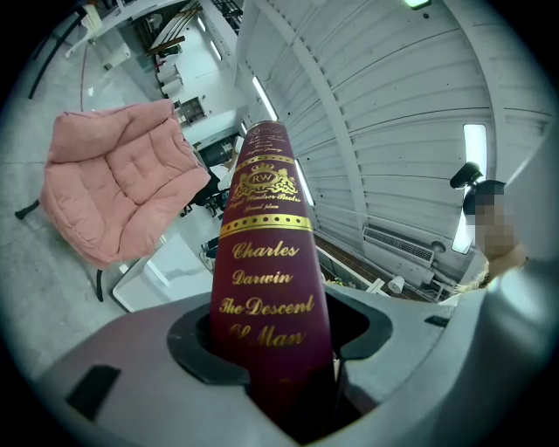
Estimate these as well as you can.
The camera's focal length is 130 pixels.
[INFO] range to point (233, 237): 8 centimeters
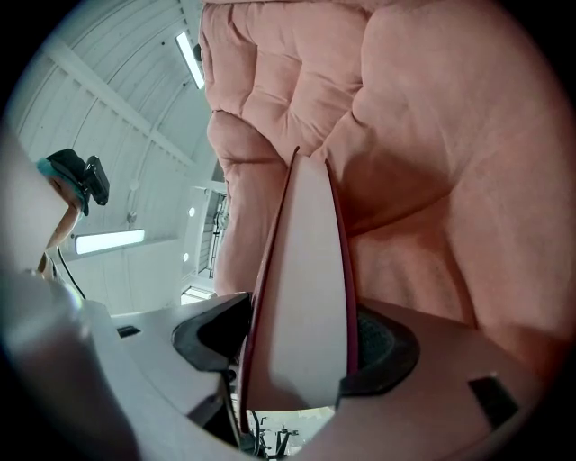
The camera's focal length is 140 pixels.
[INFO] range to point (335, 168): 18 centimeters
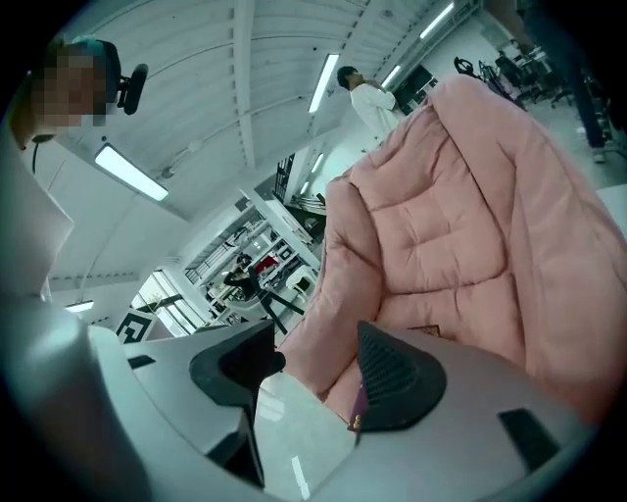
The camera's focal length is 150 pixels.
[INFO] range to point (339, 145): 417 centimeters
